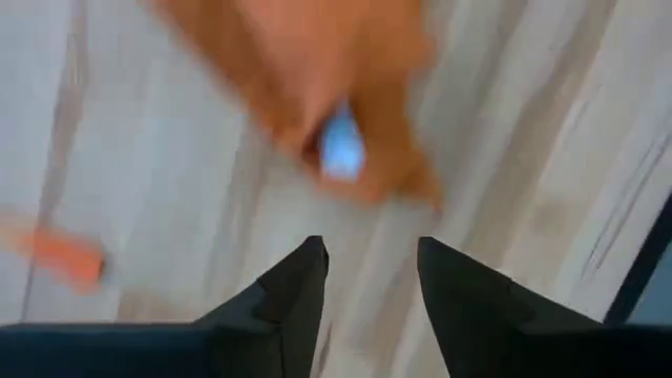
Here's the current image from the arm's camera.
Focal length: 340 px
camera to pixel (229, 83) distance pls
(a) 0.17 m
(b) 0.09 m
a

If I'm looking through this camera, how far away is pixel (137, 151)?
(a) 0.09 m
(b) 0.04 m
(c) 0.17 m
c

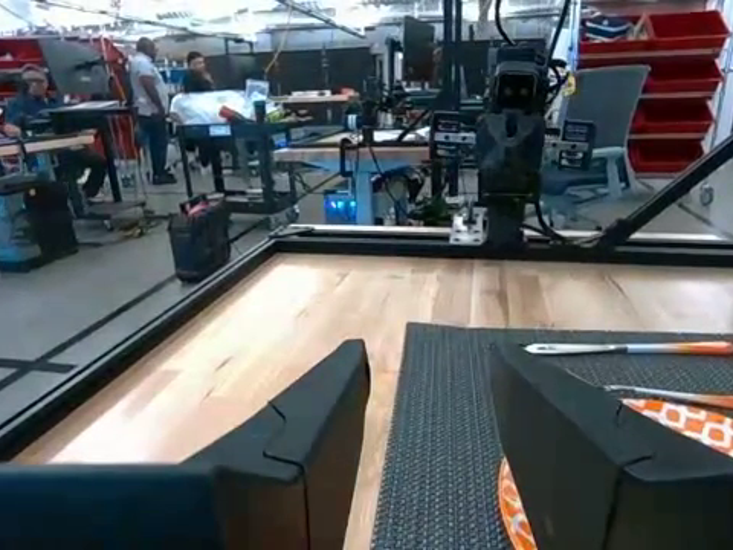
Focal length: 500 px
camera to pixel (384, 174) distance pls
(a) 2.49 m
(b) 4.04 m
a

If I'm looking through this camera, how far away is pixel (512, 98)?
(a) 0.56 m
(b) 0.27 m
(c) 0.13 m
a

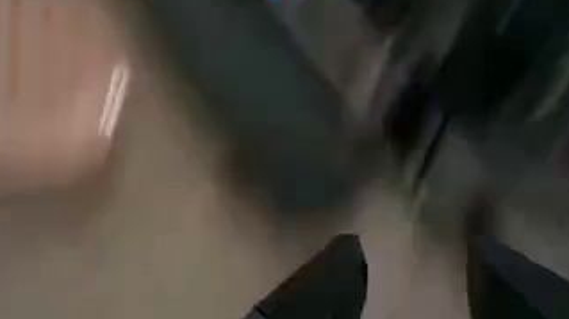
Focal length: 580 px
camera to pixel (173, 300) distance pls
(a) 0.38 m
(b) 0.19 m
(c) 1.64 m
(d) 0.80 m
a

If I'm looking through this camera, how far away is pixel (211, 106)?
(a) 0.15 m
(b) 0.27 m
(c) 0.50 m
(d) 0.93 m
c

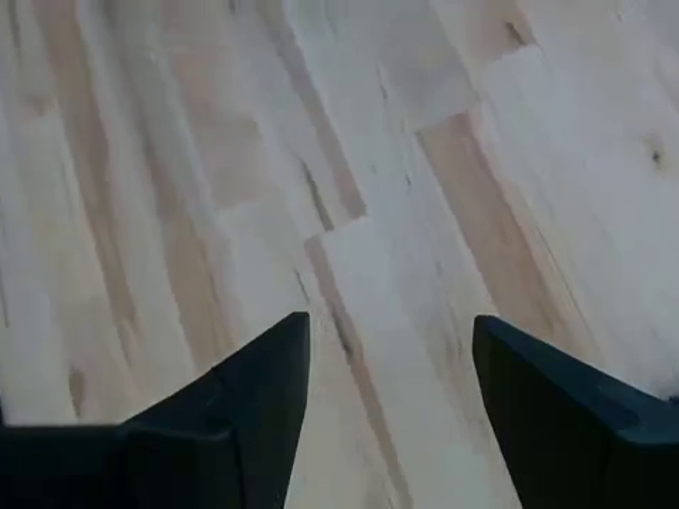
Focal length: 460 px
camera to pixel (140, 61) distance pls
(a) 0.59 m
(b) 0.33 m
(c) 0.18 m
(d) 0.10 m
b

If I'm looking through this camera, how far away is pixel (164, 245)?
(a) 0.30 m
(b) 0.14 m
a

